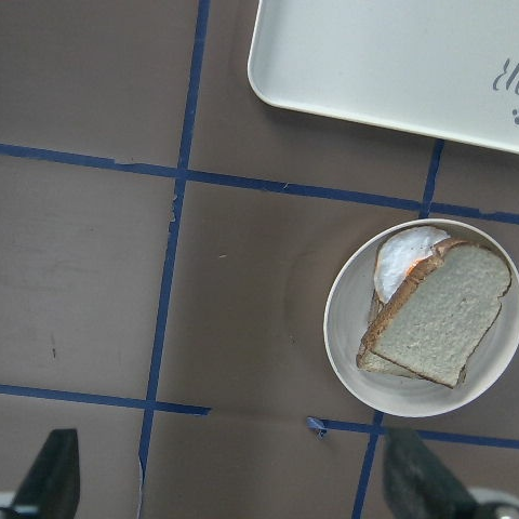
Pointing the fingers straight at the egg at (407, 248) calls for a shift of 0.194 metres to the right and 0.037 metres up.
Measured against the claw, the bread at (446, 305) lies right.
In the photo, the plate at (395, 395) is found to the right of the gripper.
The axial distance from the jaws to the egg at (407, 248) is 0.316 metres.
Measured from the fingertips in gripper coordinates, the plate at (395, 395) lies 0.200 metres to the right, 0.117 metres down and 0.342 metres forward.
